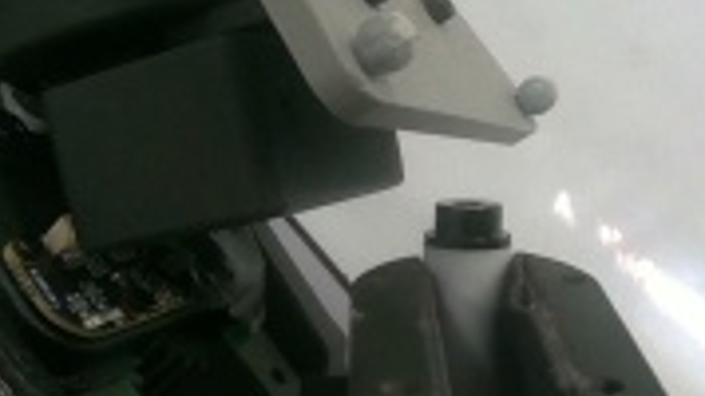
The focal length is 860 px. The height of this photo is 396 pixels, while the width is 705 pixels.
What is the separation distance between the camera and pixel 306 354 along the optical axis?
0.165 meters

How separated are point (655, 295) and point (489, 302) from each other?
0.500 ft

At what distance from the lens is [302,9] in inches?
3.23

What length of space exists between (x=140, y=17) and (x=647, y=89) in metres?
0.193

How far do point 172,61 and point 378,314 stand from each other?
0.038 metres

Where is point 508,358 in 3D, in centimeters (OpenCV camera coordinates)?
(1.7, 1.7, 9.0)

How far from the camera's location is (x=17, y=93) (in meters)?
0.118

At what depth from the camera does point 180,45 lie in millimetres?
101

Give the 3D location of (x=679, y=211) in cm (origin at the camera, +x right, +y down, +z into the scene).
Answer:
(9.2, 0.4, 23.8)

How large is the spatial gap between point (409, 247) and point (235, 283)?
0.142 metres

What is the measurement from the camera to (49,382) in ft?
0.325

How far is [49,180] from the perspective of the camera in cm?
12.4

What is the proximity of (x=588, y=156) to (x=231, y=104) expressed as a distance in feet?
0.596

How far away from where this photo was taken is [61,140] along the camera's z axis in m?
0.107

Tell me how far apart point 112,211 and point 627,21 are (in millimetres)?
214

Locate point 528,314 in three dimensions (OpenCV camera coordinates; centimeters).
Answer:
(1.8, 1.2, 8.6)

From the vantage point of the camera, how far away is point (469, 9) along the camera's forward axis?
1.009 ft

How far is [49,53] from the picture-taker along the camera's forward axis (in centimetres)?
10.9
